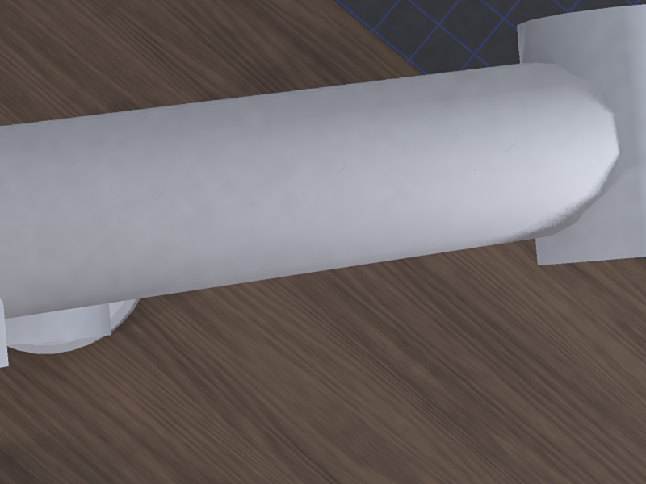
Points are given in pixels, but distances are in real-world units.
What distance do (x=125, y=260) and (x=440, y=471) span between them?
51.9 centimetres

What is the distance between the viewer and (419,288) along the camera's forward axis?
126.7 centimetres

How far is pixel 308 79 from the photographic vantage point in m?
1.268

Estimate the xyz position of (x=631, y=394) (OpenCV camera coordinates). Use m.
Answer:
(0.148, 0.073, 1.267)

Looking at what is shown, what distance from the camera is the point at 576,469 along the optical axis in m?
1.266

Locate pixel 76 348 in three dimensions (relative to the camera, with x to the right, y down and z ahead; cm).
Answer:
(-11.5, 5.0, 123.6)

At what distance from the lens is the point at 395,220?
0.806 meters

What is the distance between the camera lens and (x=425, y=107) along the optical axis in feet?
2.669

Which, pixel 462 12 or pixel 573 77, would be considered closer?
pixel 573 77

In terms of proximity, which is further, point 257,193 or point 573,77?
point 573,77

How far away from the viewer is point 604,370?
126.7cm

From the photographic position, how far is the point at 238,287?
126.7cm

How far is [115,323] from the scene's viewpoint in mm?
1235

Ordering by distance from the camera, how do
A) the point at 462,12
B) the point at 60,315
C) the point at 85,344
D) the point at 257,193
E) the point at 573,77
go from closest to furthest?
the point at 257,193
the point at 573,77
the point at 60,315
the point at 85,344
the point at 462,12

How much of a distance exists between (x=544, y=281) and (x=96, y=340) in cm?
21.6

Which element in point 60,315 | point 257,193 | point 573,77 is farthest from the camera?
point 60,315

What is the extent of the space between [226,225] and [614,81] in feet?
0.458

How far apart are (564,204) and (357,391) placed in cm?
44.5

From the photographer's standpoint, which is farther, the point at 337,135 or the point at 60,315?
the point at 60,315

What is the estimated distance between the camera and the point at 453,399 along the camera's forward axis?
1.267 m

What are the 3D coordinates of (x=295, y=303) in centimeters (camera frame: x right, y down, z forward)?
(-1.3, 3.0, 126.7)

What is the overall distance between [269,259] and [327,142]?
0.039 metres

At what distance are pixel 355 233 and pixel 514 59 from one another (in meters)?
1.102
